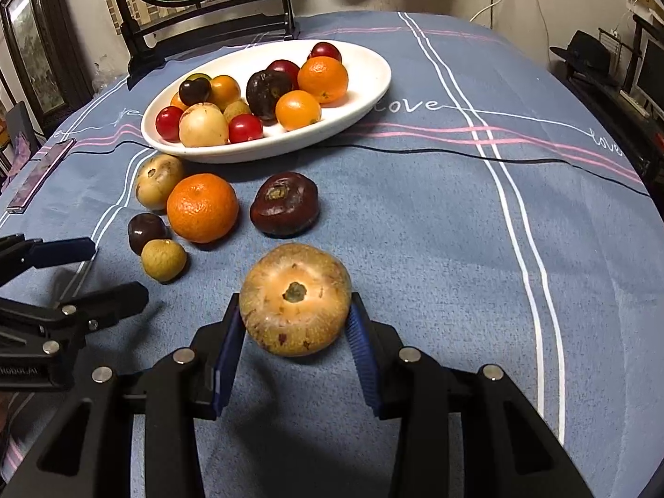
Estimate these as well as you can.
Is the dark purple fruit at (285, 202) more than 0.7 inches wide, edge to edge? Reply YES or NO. YES
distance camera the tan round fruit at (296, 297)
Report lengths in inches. 4.0 inches
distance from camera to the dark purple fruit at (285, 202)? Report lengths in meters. 0.161 meters
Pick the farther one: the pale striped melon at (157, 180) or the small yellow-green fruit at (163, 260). the pale striped melon
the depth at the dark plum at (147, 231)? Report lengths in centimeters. 16.4 centimeters
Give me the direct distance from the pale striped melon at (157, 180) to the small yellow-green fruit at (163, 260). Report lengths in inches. 2.7 inches
